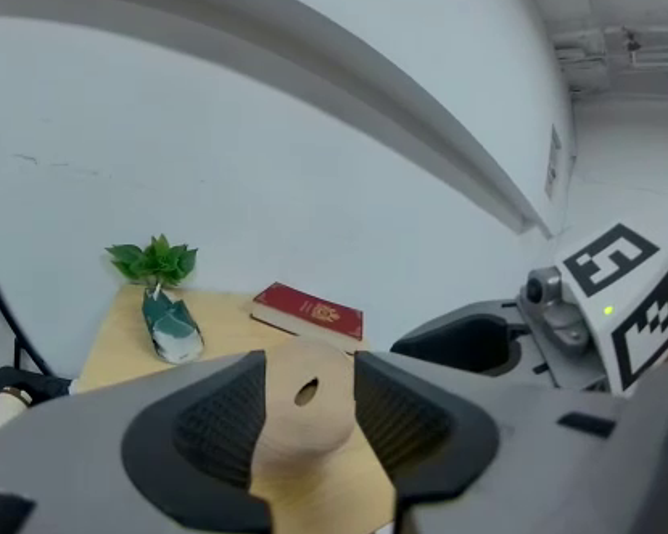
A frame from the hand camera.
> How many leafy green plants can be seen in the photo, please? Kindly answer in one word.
One
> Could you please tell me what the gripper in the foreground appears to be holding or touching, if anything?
A rounded, pale wooden-looking object
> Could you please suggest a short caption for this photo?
Gripper above a table with a plant and red book
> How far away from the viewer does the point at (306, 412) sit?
301 millimeters
